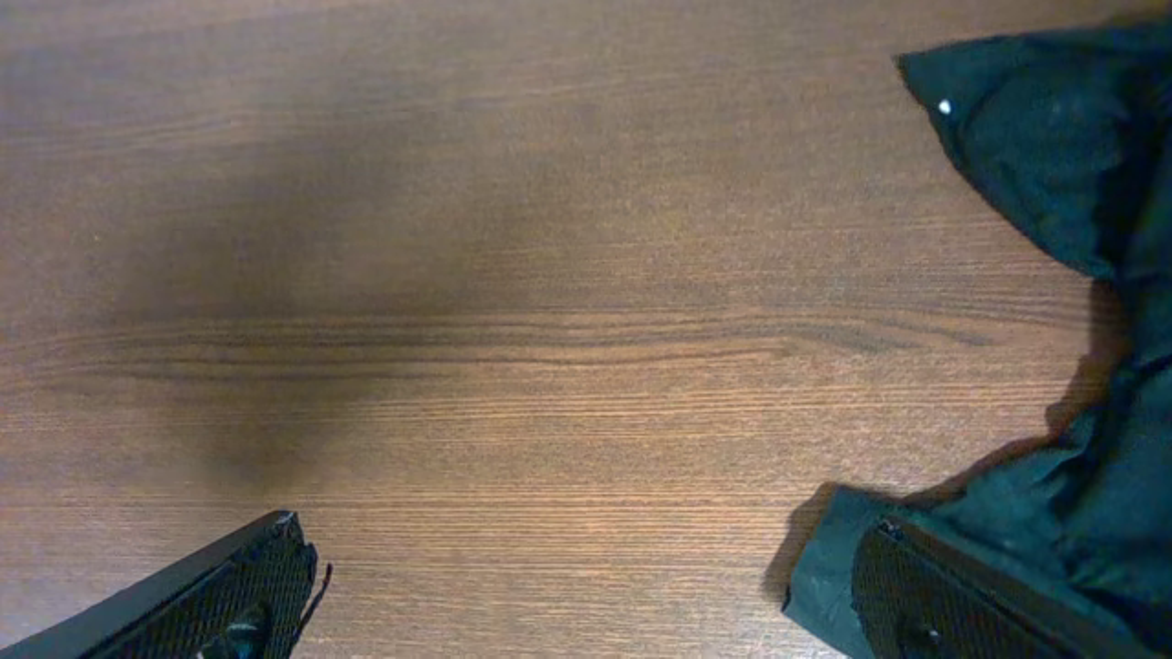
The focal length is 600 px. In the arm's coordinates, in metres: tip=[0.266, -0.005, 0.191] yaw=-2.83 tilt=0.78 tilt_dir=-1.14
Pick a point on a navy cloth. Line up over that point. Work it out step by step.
Navy cloth: at (1081, 147)
Where the gripper would land: (632, 540)
Offset right in the picture ≈ 0.242 m
Offset up in the picture ≈ 0.195 m
Picture right, in the arm's axes = (cos(yaw), sin(yaw)) = (cos(-2.83), sin(-2.83)) = (-0.952, -0.307)
Picture up, in the arm's axes = (-sin(yaw), cos(yaw)) = (0.307, -0.952)
Move = offset right × picture right + offset up × picture up = 0.242 × (-0.952, -0.307) + 0.195 × (0.307, -0.952) = (-0.171, -0.260) m
New position = tip + move = (0.266, -0.005) + (-0.171, -0.260) = (0.095, -0.265) m
Length of the move = √((-0.171)² + (-0.260)²) = 0.311 m
Already lined up (within 0.02 m)? 0.311 ≥ 0.02, so no
